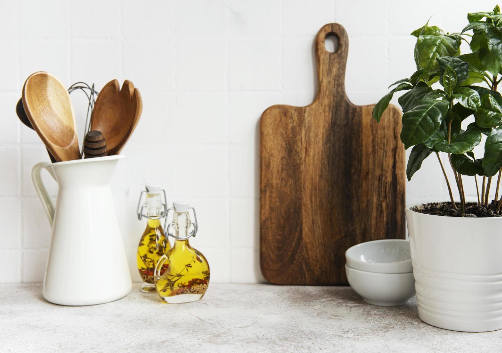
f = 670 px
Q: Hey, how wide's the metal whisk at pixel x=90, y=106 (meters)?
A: 0.045 m.
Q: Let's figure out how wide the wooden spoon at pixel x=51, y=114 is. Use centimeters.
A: 6.5 cm.
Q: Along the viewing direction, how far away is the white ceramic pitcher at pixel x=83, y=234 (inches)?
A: 39.0 in.
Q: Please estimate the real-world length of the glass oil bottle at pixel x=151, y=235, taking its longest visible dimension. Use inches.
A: 6.7 in.
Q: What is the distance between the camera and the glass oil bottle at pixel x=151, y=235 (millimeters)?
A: 1061 mm.
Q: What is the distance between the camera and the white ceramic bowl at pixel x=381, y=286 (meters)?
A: 0.976 m.
